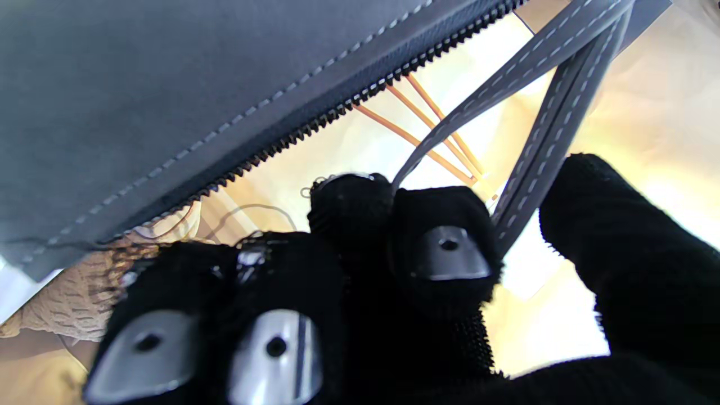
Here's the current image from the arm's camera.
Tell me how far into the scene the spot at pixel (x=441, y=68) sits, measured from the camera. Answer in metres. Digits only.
0.550
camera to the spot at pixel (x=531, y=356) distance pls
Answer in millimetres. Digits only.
489
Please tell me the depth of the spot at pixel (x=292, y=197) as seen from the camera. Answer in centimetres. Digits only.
49.5
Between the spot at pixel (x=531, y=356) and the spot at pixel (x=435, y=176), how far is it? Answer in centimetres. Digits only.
32.7
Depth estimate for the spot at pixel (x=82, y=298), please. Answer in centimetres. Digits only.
44.7
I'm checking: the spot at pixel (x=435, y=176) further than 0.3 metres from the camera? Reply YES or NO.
YES
